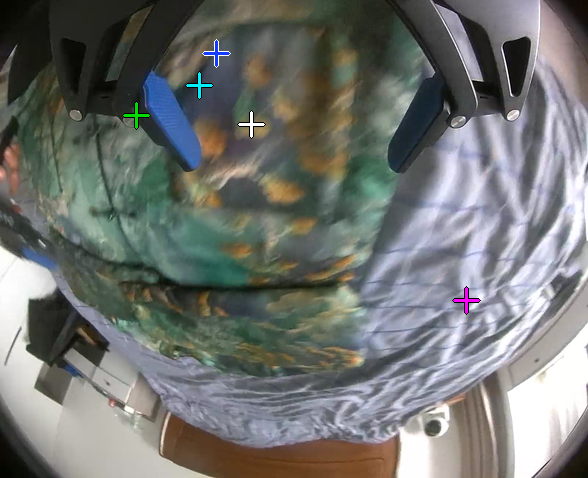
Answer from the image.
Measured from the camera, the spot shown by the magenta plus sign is 0.226 meters away.
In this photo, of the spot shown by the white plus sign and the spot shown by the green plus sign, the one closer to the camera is the spot shown by the green plus sign.
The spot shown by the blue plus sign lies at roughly 0.105 meters from the camera.
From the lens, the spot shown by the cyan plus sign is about 0.117 meters away.
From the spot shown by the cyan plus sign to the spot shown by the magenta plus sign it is 0.358 meters.
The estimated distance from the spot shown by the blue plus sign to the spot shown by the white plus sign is 0.057 meters.
